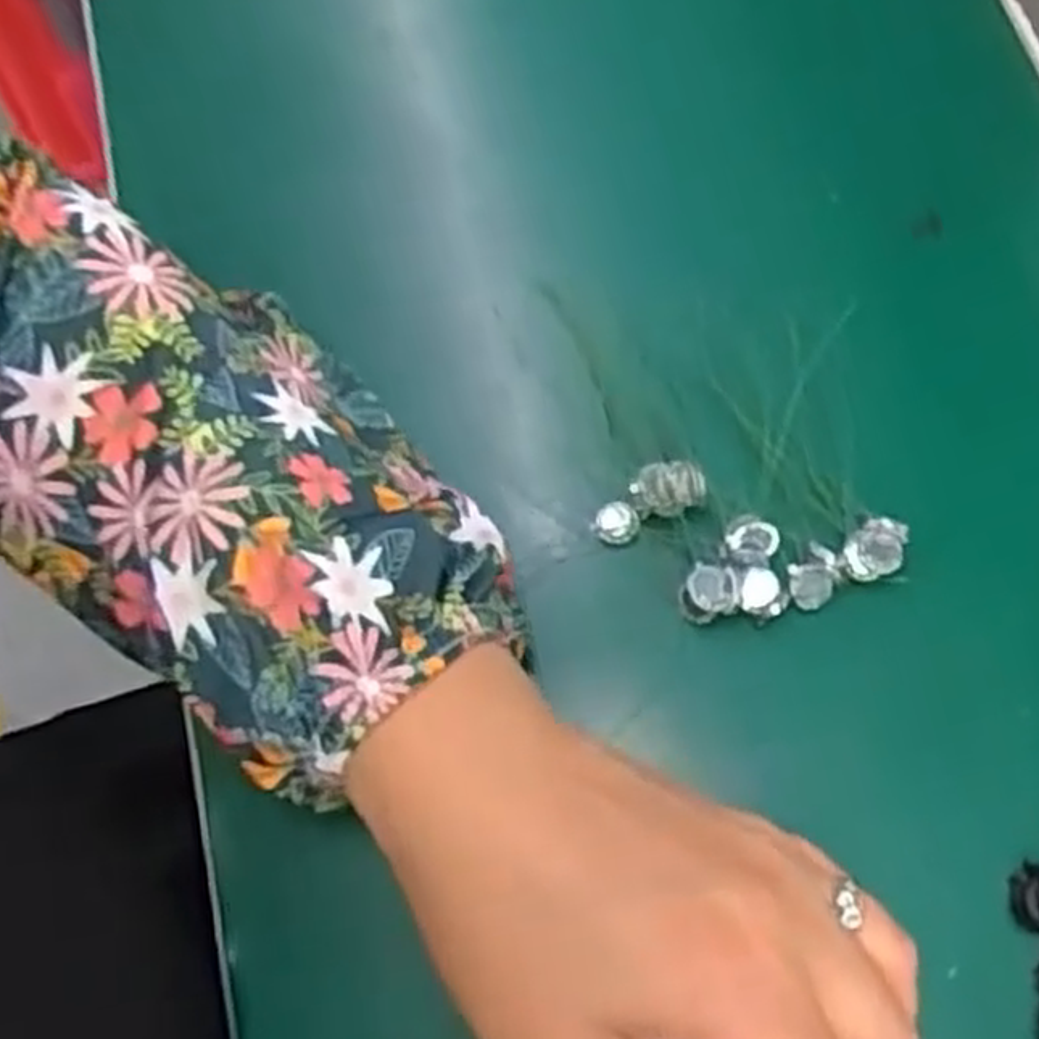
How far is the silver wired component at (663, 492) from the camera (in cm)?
33.3
